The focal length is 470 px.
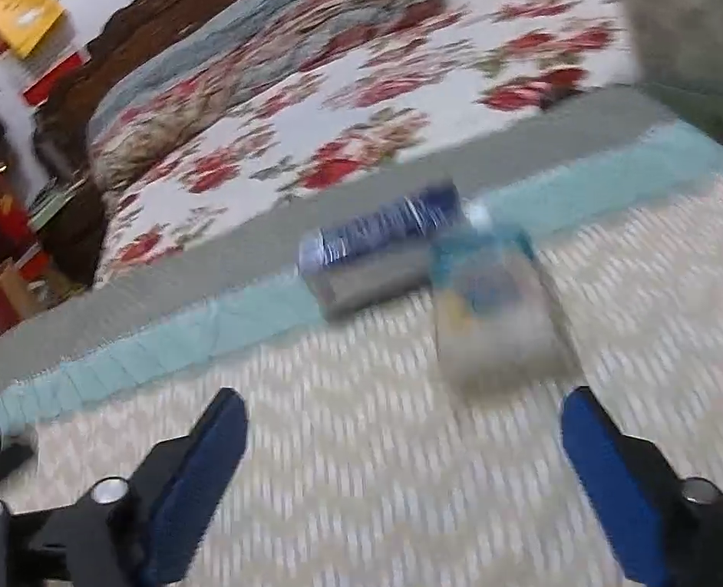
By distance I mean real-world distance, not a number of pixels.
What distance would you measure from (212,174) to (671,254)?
2.974 ft

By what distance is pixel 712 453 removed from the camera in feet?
0.537

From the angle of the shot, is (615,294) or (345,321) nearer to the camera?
(615,294)

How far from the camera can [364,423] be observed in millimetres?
262

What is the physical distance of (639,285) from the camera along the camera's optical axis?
250mm

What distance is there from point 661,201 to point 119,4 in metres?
2.377

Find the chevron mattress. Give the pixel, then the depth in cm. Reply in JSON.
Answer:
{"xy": [366, 522], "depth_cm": 21.7}

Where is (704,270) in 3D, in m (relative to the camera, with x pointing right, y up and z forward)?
(0.209, 0.013, 0.235)

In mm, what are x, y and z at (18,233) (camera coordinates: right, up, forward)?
(-1500, 240, 1646)

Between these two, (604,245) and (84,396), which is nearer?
(604,245)

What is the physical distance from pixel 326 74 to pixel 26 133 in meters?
1.672

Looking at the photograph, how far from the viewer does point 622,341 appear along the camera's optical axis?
0.229 metres

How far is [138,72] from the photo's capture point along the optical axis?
5.668 feet

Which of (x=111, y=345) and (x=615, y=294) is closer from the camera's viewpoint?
(x=615, y=294)

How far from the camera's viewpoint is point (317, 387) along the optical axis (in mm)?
297

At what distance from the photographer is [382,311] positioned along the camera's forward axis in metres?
0.327

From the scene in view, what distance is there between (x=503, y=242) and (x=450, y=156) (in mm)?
219

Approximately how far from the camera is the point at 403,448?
239 millimetres
